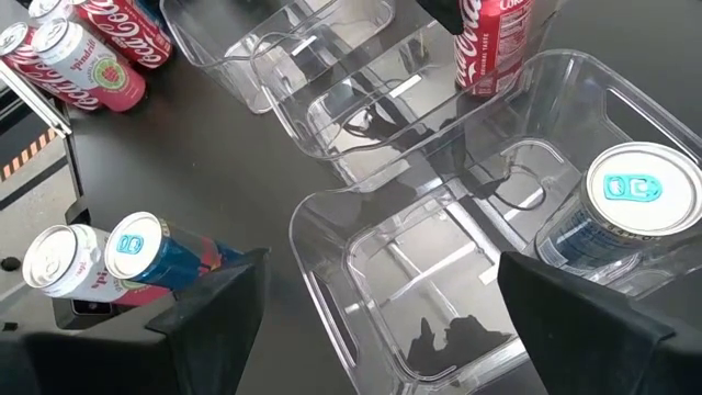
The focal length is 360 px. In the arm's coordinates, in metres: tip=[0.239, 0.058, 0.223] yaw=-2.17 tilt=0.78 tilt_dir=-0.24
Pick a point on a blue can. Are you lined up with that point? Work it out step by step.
Blue can: at (625, 203)
Where the gripper would land if it went straight down: (452, 309)
Error right in the picture ≈ 0.102 m
Error up in the picture ≈ 0.042 m
Picture right, in the arm's axes = (cos(yaw), sin(yaw)) = (cos(-2.17), sin(-2.17)) = (-0.564, -0.826)
Picture up, in the arm's axes = (-sin(yaw), cos(yaw)) = (0.826, -0.564)
Move = error right × picture right + error up × picture up = 0.102 × (-0.564, -0.826) + 0.042 × (0.826, -0.564) = (-0.023, -0.108) m
Target = tip + move = (0.239, 0.058) + (-0.023, -0.108) = (0.216, -0.050) m
Distance to move = √((-0.023)² + (-0.108)²) = 0.110 m
Lined up (within 0.02 m)? 0.110 ≥ 0.02, so no
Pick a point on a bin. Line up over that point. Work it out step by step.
Bin: at (439, 280)
Where the gripper would land if it went straight down: (452, 309)
Error right in the picture ≈ -0.010 m
Error up in the picture ≈ 0.025 m
Picture right, in the arm's axes = (cos(yaw), sin(yaw)) = (cos(-2.17), sin(-2.17)) = (-0.564, -0.826)
Picture up, in the arm's axes = (-sin(yaw), cos(yaw)) = (0.826, -0.564)
Move = error right × picture right + error up × picture up = -0.010 × (-0.564, -0.826) + 0.025 × (0.826, -0.564) = (0.026, -0.006) m
Target = tip + move = (0.239, 0.058) + (0.026, -0.006) = (0.265, 0.052) m
Distance to move = √(0.026² + (-0.006)²) = 0.027 m
Lined up already (within 0.02 m)? 0.027 ≥ 0.02, so no
